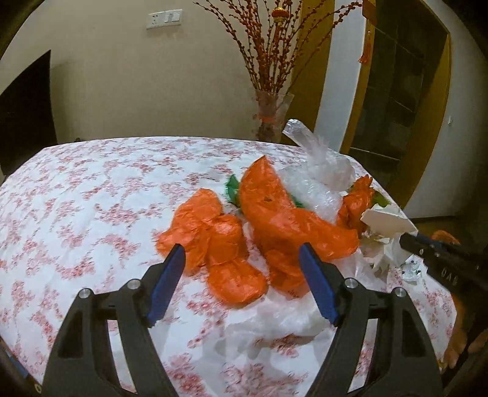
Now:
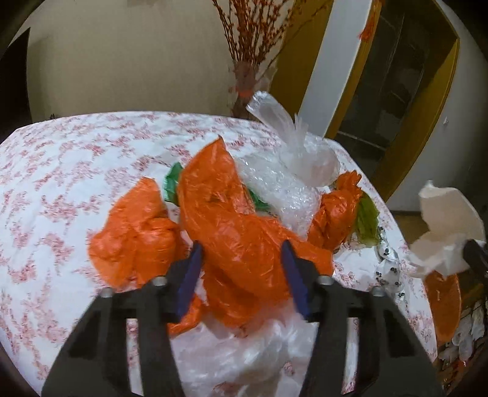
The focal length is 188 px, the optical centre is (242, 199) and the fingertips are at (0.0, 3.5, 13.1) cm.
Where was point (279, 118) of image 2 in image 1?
[307, 138]
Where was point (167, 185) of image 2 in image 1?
[228, 191]
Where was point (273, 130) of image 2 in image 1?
[298, 149]
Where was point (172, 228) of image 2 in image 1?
[238, 220]
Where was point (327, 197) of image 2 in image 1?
[347, 196]
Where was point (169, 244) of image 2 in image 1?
[238, 231]
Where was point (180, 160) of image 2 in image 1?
[226, 175]
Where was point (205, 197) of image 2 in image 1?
[260, 198]
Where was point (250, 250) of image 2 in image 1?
[300, 233]
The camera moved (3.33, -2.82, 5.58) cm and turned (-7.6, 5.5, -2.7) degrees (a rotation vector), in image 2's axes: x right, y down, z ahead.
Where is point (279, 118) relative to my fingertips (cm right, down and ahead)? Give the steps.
Same point in image 1: (307, 138)
Lens distortion: too large to triangulate
Depth by eye ≈ 18.0 cm
Right of the camera ≈ 3.8 cm
Down from the camera ≈ -8.4 cm
Offset = (right, down, depth) − fingertips = (3.8, -8.4, 18.0) − (0.0, 3.5, 13.1) = (3.8, -11.9, 4.9) cm
Between the fingers? no
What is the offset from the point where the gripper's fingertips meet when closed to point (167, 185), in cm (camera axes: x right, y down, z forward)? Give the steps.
Same point in image 1: (228, 191)
Lens distortion: too large to triangulate
Depth by eye ≈ 16.9 cm
Right of the camera ≈ -7.1 cm
Down from the camera ≈ -1.3 cm
Offset = (right, down, depth) − fingertips = (-7.1, -1.3, 16.9) − (0.0, 3.5, 13.1) = (-7.1, -4.8, 3.8) cm
Between the fingers? no
